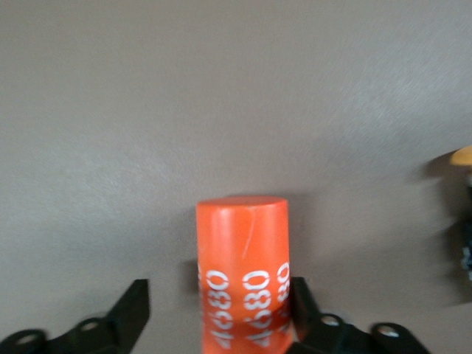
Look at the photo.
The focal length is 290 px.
Compute the distance between the fingertips and the orange cylinder near (x=243, y=258).
1: 4.9 cm
2: 2.4 cm
Answer:
1
